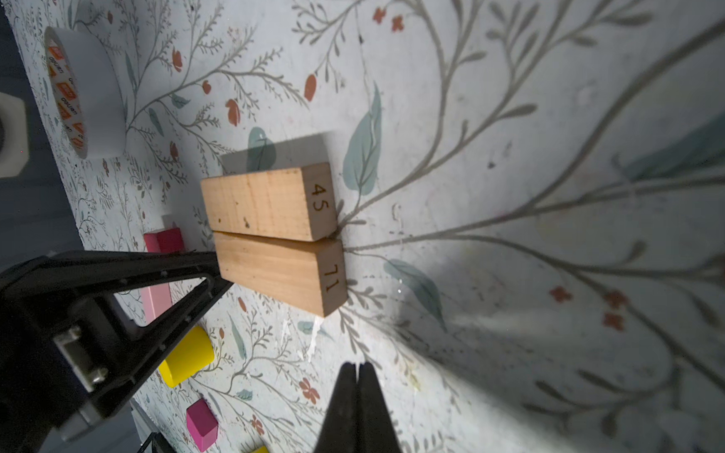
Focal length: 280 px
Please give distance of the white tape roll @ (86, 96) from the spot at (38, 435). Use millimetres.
The Euclidean distance from the white tape roll @ (86, 96) to the spot at (38, 435) measures 198 mm.
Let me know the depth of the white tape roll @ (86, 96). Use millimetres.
Looking through the camera, the white tape roll @ (86, 96) is about 195 mm away.
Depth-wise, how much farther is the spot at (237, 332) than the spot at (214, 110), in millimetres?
The difference in camera distance, the spot at (237, 332) minus the spot at (214, 110), is 47 mm.
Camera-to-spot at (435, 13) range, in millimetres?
From where the picture was taken, the spot at (435, 13) is about 70 mm away.
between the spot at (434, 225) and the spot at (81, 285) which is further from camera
Out of the spot at (434, 225) and the spot at (81, 285), the one further from the camera is the spot at (81, 285).
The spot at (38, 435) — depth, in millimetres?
The spot at (38, 435) has a depth from the camera of 112 mm.
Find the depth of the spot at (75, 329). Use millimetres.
The spot at (75, 329) appears at a camera distance of 115 mm.
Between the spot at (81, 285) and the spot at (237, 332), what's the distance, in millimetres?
The estimated distance from the spot at (237, 332) to the spot at (81, 285) is 88 mm.
